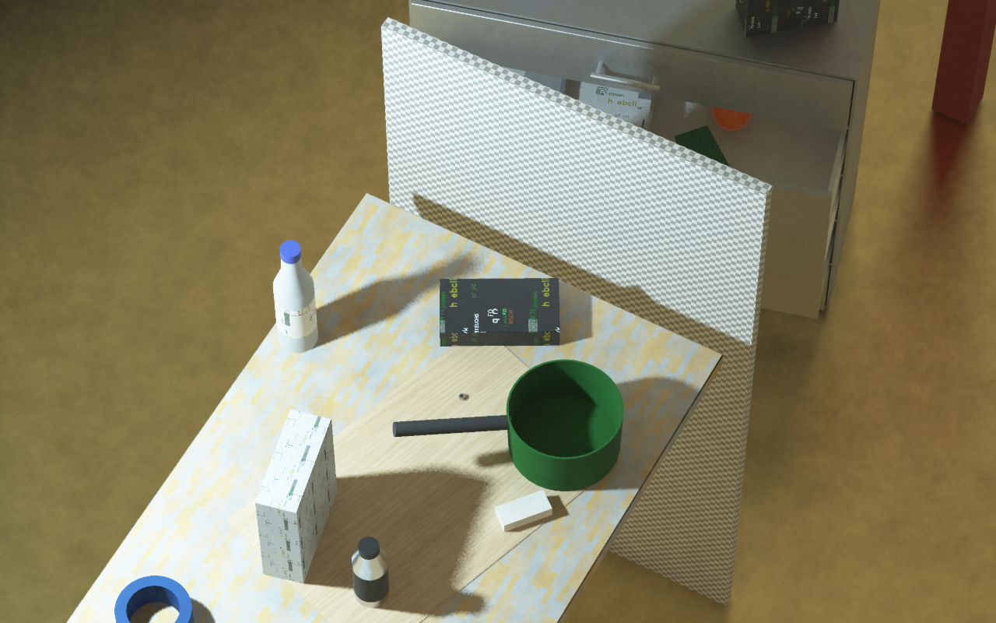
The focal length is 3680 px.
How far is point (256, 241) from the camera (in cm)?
667.7
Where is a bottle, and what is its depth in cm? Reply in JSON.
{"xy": [370, 573], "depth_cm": 516.5}
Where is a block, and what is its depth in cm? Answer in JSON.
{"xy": [524, 510], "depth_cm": 531.0}
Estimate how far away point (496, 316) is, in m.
5.472
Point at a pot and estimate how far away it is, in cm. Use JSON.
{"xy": [551, 424], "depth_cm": 540.7}
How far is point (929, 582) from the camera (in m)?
6.283
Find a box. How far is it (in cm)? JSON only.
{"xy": [499, 311], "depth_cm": 547.7}
